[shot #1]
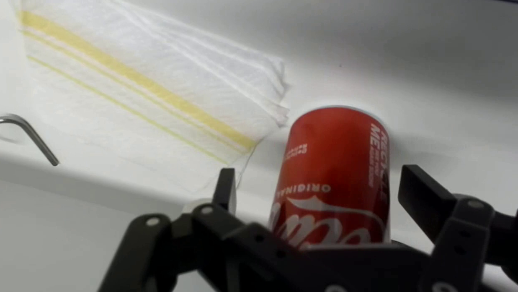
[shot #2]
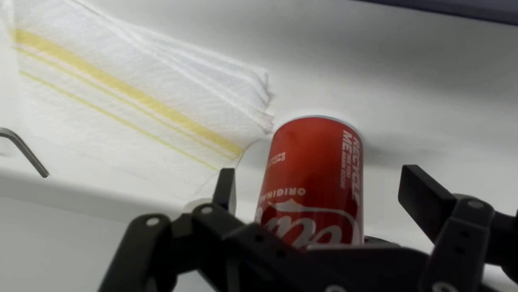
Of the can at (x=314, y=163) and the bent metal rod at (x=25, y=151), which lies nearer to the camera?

can

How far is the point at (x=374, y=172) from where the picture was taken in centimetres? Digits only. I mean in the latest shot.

21.0

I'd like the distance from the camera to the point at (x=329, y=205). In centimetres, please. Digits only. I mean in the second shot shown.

14.4

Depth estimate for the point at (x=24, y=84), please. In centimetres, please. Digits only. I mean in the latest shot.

20.6

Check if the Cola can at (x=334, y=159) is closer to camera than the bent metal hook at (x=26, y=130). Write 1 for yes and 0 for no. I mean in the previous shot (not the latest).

1

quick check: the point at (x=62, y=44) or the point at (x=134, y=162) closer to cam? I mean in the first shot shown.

point at (x=62, y=44)

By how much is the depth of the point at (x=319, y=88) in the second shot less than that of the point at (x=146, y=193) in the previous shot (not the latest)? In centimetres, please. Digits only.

16.4

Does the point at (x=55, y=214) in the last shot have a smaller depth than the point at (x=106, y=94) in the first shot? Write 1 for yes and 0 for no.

0

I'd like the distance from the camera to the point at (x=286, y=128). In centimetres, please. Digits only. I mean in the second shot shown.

18.2

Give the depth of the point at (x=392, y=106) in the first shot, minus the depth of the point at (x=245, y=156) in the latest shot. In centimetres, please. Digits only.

-6.6

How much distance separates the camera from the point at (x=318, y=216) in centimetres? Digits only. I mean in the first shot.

13.1

